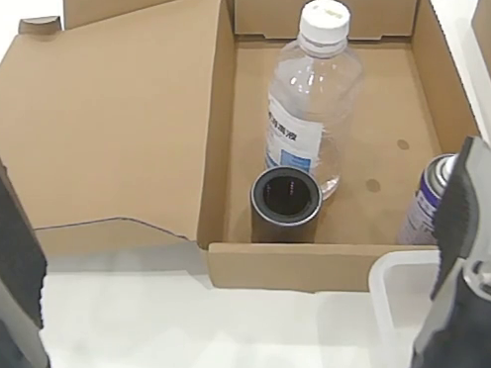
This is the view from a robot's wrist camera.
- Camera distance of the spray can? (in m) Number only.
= 0.316
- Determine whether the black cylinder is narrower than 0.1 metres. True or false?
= true
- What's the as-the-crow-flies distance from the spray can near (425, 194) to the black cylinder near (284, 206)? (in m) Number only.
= 0.097
